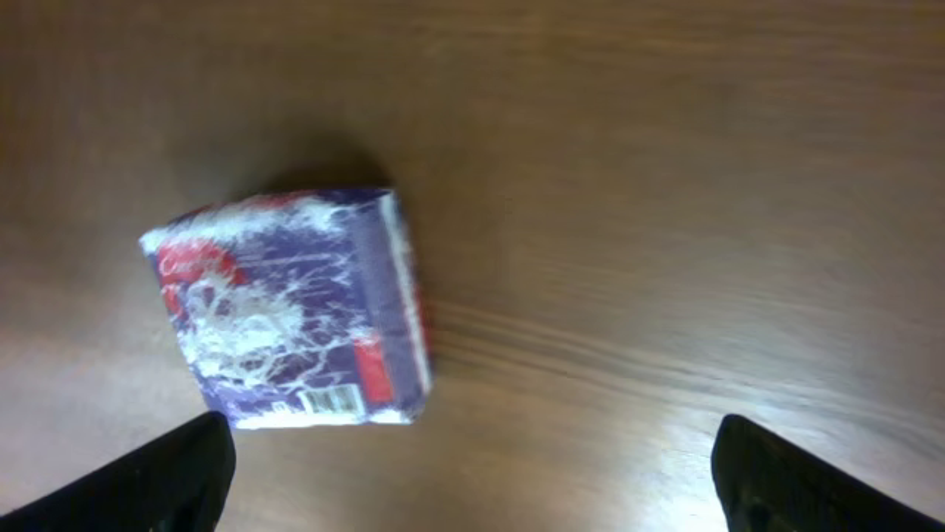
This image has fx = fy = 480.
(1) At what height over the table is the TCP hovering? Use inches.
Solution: Approx. 6.8 inches
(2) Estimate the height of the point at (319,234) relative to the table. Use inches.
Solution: Approx. 2.4 inches
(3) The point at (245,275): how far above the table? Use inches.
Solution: Approx. 2.4 inches
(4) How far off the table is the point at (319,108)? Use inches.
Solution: Approx. 0.0 inches
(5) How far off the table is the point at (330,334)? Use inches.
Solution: Approx. 2.4 inches
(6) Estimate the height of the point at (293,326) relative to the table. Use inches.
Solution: Approx. 2.4 inches
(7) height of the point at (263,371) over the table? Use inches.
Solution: Approx. 2.5 inches
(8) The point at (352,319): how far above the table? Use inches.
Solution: Approx. 2.3 inches
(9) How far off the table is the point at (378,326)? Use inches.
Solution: Approx. 2.1 inches
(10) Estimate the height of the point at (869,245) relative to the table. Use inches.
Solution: Approx. 0.0 inches
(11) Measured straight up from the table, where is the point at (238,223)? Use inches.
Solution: Approx. 2.4 inches
